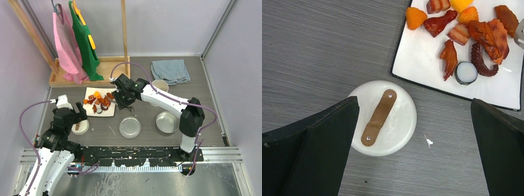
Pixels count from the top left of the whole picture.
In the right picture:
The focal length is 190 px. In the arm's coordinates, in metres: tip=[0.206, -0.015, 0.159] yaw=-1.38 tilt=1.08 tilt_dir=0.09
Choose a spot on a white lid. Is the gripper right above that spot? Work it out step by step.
White lid: pixel (402, 123)
Where the gripper would land: (399, 107)
Offset right in the image ~ 0.005 m
Offset up in the image ~ -0.020 m
Image right, in the arm's axes = (cos(yaw), sin(yaw)) = (cos(-1.38), sin(-1.38)) = (0.190, -0.982)
Image up, in the arm's axes = (-sin(yaw), cos(yaw)) = (0.982, 0.190)
Move = offset right * image right + offset up * image up = 0.005 * (0.190, -0.982) + (-0.020) * (0.982, 0.190) = (-0.019, -0.009) m
Target = tip + move = (0.206, -0.015) + (-0.019, -0.009) = (0.187, -0.024) m
Distance to move = sqrt((-0.019)**2 + (-0.009)**2) = 0.021 m
Lined up (within 0.02 m)? 0.021 >= 0.02, so no
